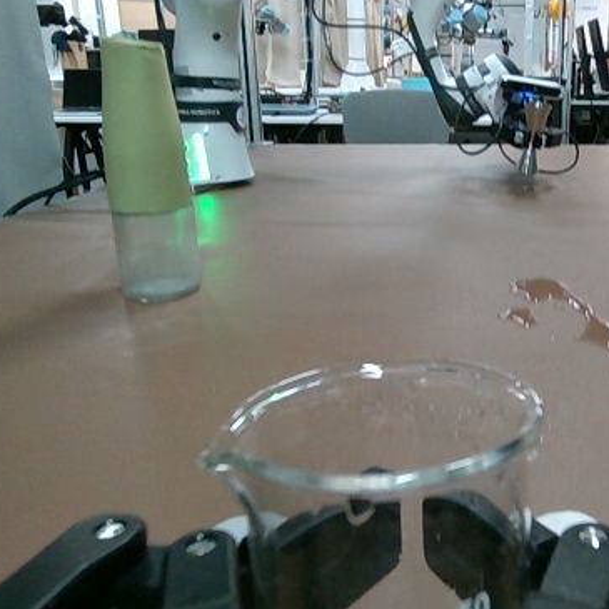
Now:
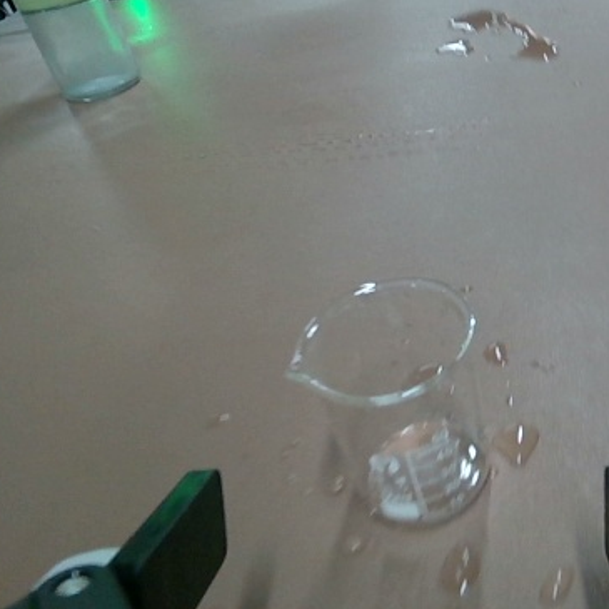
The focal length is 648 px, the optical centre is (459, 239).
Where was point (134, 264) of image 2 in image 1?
[160, 522]
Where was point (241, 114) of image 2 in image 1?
[296, 350]
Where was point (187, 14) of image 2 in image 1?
[254, 224]
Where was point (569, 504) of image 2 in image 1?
out of view
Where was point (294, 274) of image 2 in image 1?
hidden
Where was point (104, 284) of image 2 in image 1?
hidden
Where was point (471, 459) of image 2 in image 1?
out of view
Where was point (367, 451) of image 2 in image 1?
out of view
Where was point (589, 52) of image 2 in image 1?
out of view
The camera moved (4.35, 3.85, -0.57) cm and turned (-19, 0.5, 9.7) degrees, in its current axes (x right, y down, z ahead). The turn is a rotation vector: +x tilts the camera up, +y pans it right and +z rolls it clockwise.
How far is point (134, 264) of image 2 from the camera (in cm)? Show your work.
In image 1: (160, 522)
Lens distortion: small
Corrected for the turn = (160, 522) rotated by (19, -0.5, -9.7) degrees = (211, 334)
Parallax in x = 211 - 134 = 77 px
Pixels from centre = 211 - 459 = -248 px
Depth = (focal length * move right - pixels from centre * move ahead) / parallax = (648 * 4.35 - (-248) * (-0.57)) / 77 = (2818.8 - 141.36) / 77 = 2677.44 / 77 = 34.8 cm
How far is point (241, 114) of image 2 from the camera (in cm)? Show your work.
In image 1: (296, 350)
Lens distortion: small
Corrected for the turn = (296, 350) rotated by (19, -0.5, -9.7) degrees = (294, 161)
Parallax in x = 294 - 241 = 53 px
Pixels from centre = 294 - 459 = -165 px
Depth = (focal length * move right - pixels from centre * move ahead) / parallax = (648 * 4.35 - (-165) * (-0.57)) / 53 = (2818.8 - 94.05) / 53 = 2724.75 / 53 = 51.4 cm
